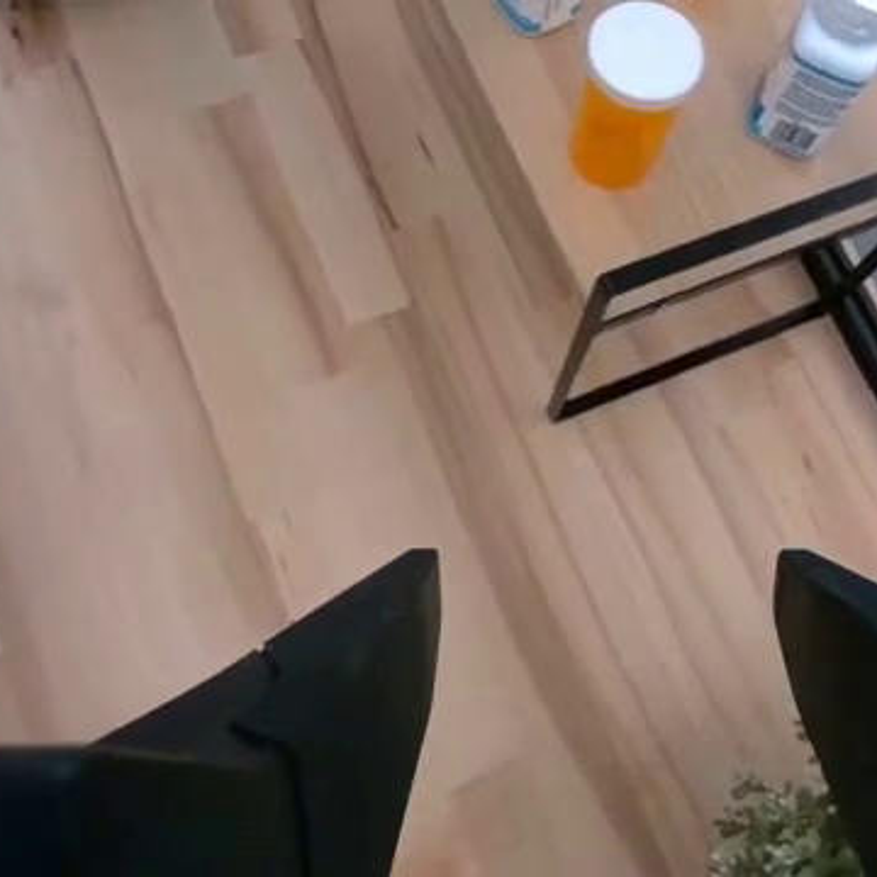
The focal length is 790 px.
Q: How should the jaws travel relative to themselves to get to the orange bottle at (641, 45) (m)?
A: 0.027 meters right, 0.092 meters up, 0.238 meters forward.
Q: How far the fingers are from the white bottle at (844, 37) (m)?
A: 0.288 meters.
